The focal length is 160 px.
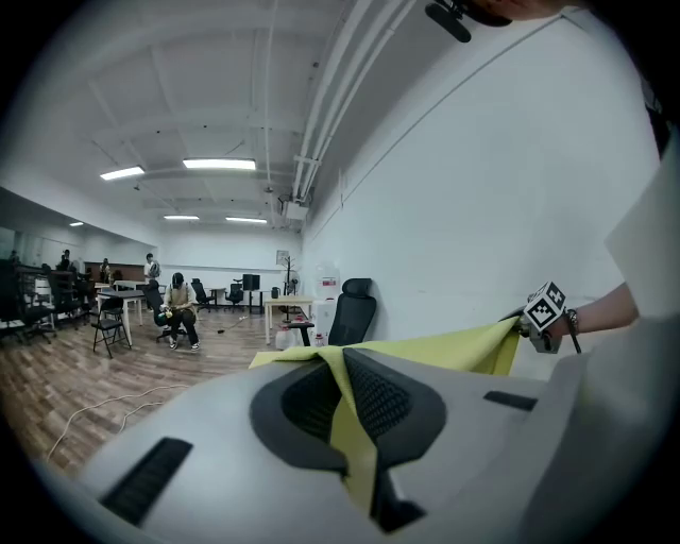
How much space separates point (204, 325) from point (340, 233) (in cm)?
369.0

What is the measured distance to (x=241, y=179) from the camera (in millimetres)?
3012

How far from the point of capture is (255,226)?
16.574ft

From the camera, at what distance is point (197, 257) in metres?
4.438

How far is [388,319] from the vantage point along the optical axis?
1.086 meters

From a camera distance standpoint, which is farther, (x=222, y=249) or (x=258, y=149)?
(x=222, y=249)

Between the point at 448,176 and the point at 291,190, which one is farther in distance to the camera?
the point at 291,190

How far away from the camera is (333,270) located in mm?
2036

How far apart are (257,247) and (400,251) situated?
5.307 meters

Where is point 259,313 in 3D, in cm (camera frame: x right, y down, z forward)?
(-259.7, 133.1, 462.5)

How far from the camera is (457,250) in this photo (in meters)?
0.636

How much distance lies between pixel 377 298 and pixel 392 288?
198 mm

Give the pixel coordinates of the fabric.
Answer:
(351, 441)

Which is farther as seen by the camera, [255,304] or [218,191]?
[255,304]

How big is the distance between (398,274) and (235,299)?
5462 mm

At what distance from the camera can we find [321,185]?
3.159 m

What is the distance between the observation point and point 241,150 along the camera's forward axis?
235.5 centimetres

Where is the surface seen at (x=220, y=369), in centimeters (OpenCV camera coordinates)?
(-147.8, 118.6, 148.0)
